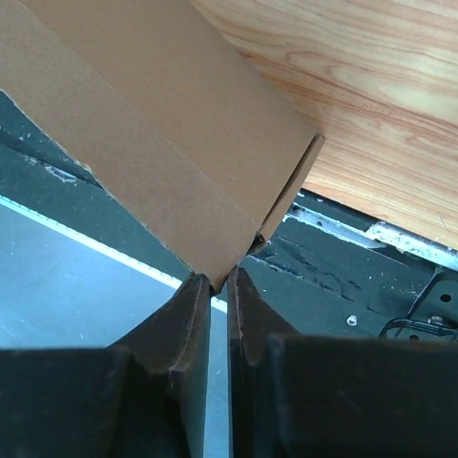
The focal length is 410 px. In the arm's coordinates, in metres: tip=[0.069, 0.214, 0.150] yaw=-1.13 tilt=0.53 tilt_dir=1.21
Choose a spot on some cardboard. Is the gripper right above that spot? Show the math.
Cardboard: at (130, 80)
Spot straight below the gripper: (293, 156)
Offset right in the image ≈ -0.032 m
Offset up in the image ≈ 0.064 m
Image right, in the arm's axes = (cos(yaw), sin(yaw)) = (cos(-1.13), sin(-1.13)) = (0.427, -0.904)
Image up, in the arm's axes = (-sin(yaw), cos(yaw)) = (0.904, 0.427)
Move = offset right × image right + offset up × image up = -0.032 × (0.427, -0.904) + 0.064 × (0.904, 0.427) = (0.044, 0.056) m
Goal = tip + move = (0.069, 0.214) + (0.044, 0.056) = (0.113, 0.270) m
Distance to move = √(0.044² + 0.056²) = 0.071 m
Lined up (within 0.02 m)? 0.071 ≥ 0.02, so no
